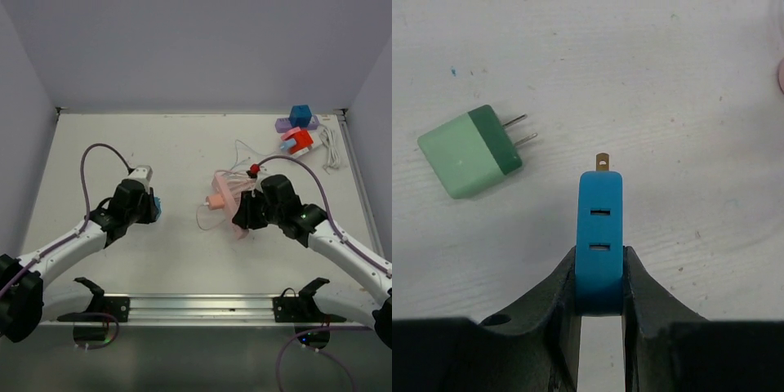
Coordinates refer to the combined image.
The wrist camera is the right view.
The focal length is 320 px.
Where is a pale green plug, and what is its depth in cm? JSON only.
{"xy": [470, 156], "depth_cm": 17.6}
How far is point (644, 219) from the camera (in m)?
0.230
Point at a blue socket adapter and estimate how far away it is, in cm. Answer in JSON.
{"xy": [599, 237], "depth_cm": 11.4}
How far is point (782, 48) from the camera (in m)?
0.258
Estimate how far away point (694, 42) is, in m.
0.239
